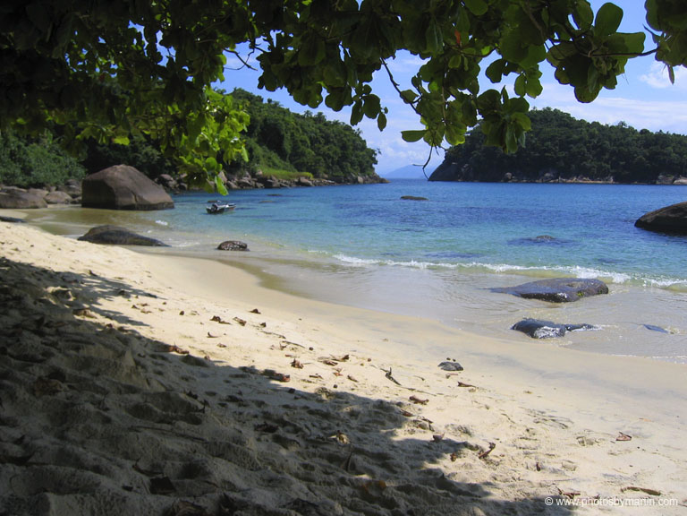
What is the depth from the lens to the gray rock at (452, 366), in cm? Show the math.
Edges: (438, 366), (462, 366)
True size parallel to the image plane ≈ 26.0 cm
Size in the image = 462 - 438 = 24 px
Focal length ≈ 520 px
Depth = focal length * true size / size in the image = 520 * 26.0 / 24 = 563.3 cm
